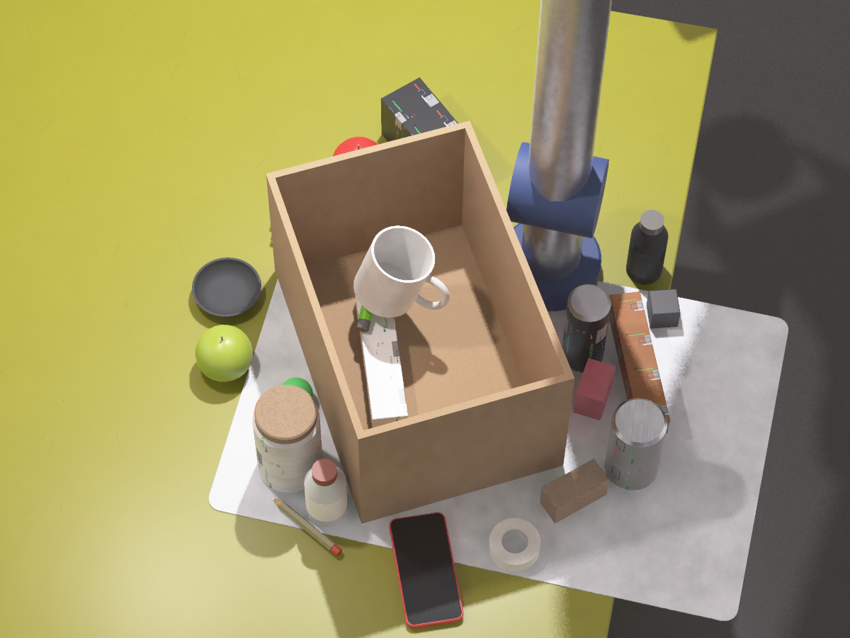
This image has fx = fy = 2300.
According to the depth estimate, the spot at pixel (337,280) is 2.96 m from the camera.
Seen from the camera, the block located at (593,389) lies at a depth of 2.83 m.
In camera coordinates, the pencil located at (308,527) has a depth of 2.77 m.
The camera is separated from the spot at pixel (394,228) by 2.82 m.
